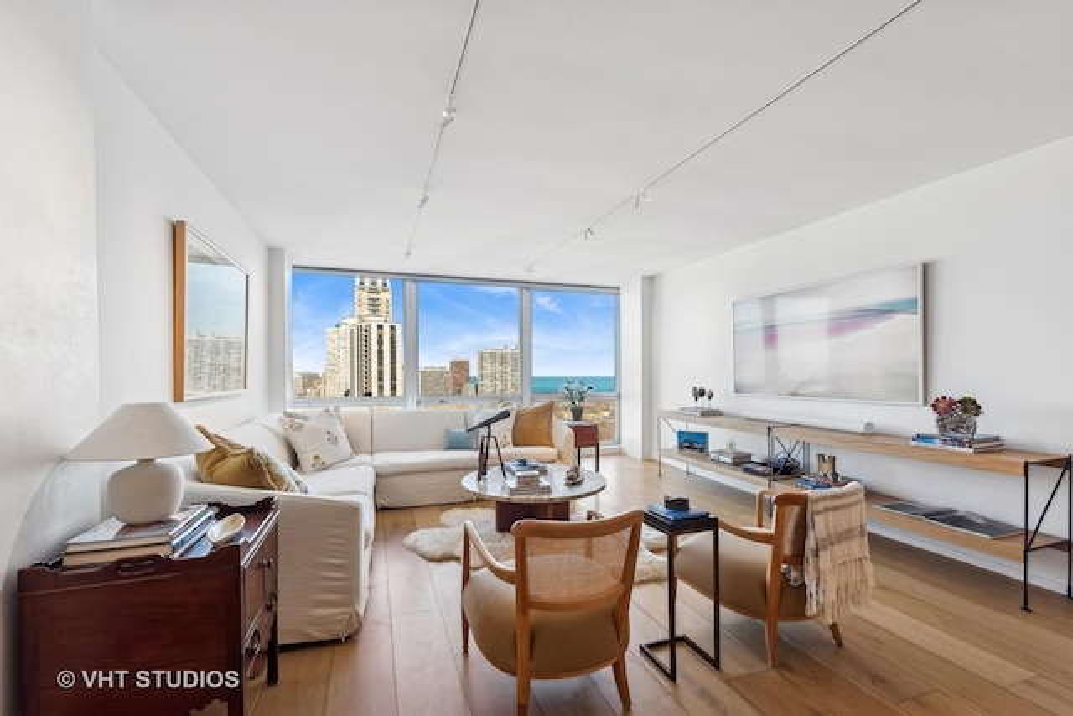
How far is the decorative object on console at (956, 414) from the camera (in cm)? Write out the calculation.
Edges: (932, 411), (983, 411)
Physical span ≈ 30.0 cm
Span in pixels = 983 − 932 = 51 px
Focal length ≈ 490 px
Depth = focal length × physical span ÷ span in pixels = 490 × 30.0 ÷ 51 = 288.2 cm
